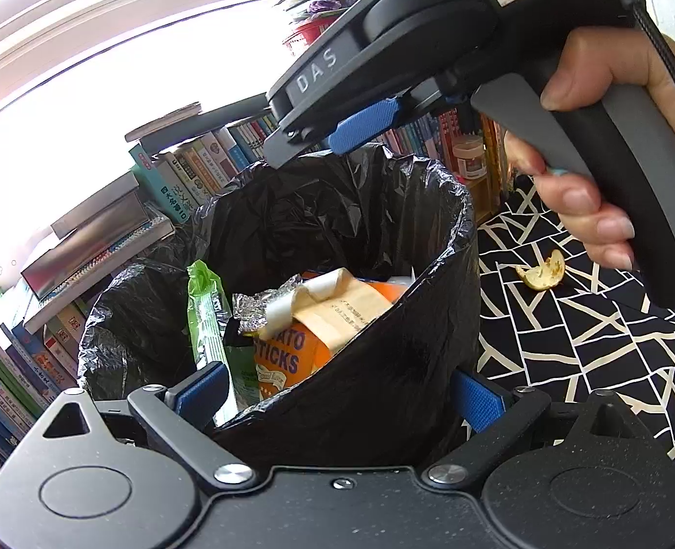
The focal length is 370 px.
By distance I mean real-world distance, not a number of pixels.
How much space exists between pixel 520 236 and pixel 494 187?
113 millimetres

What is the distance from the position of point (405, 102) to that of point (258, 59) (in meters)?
0.476

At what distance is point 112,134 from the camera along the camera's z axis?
459 mm

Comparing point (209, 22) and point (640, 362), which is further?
point (209, 22)

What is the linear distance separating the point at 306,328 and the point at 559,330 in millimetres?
313

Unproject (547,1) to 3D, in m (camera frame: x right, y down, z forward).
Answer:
(0.058, -0.076, 0.067)

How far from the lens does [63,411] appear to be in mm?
72

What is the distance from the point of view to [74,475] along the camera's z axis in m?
0.048

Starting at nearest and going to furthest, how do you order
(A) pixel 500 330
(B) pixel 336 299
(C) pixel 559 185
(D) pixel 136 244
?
1. (C) pixel 559 185
2. (B) pixel 336 299
3. (D) pixel 136 244
4. (A) pixel 500 330

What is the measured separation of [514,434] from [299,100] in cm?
11.9

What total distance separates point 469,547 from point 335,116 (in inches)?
5.28

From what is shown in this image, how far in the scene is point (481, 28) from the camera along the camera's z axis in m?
0.085

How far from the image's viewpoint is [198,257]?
1.029 feet

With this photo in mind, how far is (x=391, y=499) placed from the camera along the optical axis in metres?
0.053

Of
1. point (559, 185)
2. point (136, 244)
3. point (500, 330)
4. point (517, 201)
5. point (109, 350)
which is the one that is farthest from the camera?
point (517, 201)

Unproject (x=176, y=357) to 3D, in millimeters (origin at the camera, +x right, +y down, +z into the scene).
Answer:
(-134, 68, 278)

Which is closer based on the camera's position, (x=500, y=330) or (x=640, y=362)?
(x=640, y=362)

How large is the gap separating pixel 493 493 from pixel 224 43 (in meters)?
0.644

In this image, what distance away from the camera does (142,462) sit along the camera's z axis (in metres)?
0.057

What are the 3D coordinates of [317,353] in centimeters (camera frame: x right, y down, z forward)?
(-1.4, 5.7, 25.8)

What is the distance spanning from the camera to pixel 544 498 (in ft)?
0.151

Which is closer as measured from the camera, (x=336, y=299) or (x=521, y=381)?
(x=336, y=299)

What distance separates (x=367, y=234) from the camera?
0.344 meters
